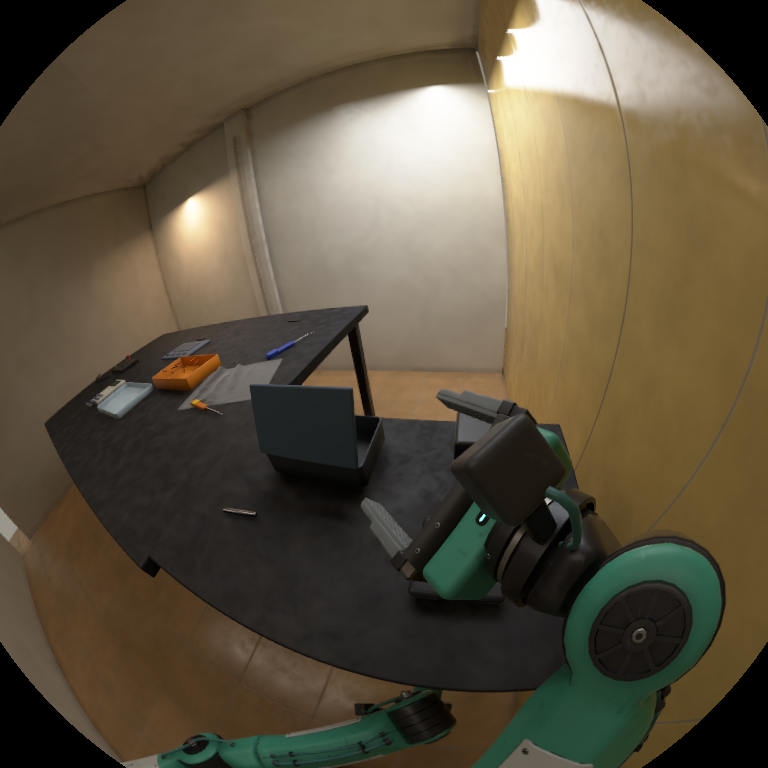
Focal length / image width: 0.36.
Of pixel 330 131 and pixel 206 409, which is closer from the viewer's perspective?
pixel 206 409

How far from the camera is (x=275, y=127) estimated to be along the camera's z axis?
1338mm

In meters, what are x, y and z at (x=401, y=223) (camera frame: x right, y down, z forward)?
(0.115, -1.051, 1.616)

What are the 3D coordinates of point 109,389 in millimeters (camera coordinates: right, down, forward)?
(-1396, 28, 927)

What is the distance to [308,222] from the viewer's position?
174.3 cm

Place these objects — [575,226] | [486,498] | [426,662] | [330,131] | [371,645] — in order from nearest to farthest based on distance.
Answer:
[486,498]
[426,662]
[371,645]
[575,226]
[330,131]

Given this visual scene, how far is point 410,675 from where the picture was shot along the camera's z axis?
170 millimetres

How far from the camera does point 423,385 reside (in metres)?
2.007

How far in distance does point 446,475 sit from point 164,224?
3414mm

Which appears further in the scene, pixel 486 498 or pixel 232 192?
pixel 232 192

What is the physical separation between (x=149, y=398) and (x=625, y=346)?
4.611ft

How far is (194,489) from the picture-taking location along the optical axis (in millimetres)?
422

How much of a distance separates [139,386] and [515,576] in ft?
4.571

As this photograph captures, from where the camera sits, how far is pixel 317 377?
2.331 m

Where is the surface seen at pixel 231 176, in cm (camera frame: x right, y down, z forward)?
(-123.3, -167.8, 157.3)

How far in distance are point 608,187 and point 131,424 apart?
141.5 centimetres

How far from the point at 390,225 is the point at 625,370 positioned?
1677 millimetres

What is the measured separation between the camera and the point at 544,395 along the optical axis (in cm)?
92.5

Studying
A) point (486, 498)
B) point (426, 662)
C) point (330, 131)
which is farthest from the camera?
point (330, 131)

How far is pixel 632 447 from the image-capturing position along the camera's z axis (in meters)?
0.334

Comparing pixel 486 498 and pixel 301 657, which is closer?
pixel 486 498

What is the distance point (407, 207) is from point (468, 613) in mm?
1921

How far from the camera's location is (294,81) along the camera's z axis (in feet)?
3.475
